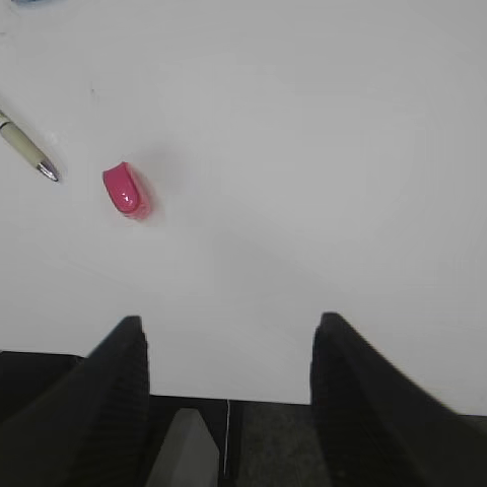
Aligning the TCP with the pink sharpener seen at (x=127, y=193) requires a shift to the left.
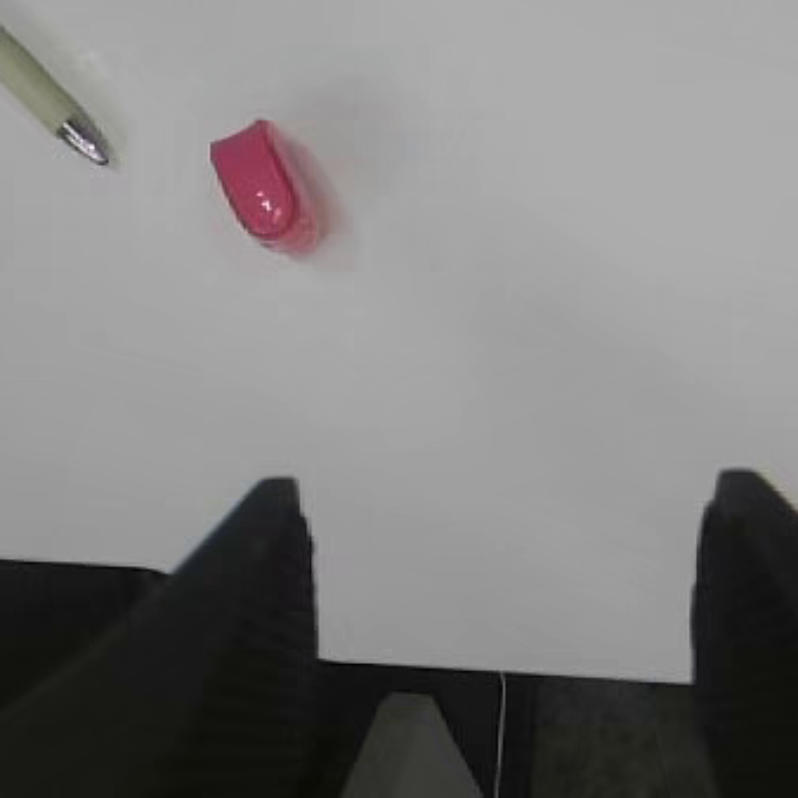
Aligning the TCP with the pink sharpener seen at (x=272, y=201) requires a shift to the left.
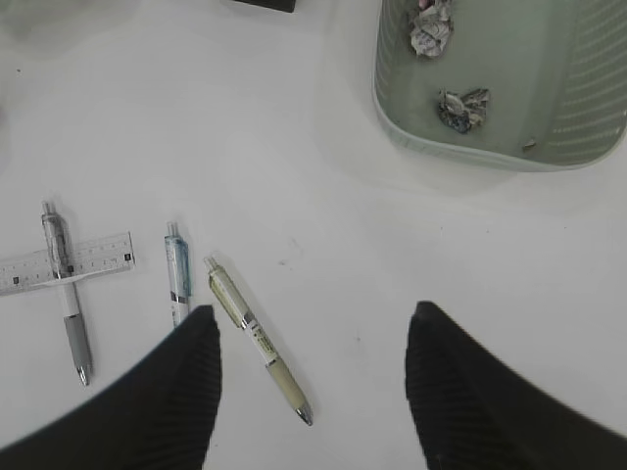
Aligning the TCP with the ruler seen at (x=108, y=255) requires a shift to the left.
